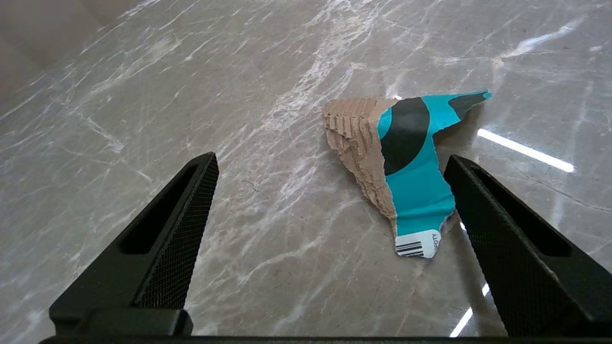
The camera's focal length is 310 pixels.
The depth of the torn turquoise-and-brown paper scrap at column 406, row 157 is 0.121 m.
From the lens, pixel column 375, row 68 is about 0.191 m away.
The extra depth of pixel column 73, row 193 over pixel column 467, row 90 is 0.058 m.
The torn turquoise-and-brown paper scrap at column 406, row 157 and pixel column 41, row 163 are 0.292 m apart.
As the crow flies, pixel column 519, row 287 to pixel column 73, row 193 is 0.264 m.
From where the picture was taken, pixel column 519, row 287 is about 0.078 m away.
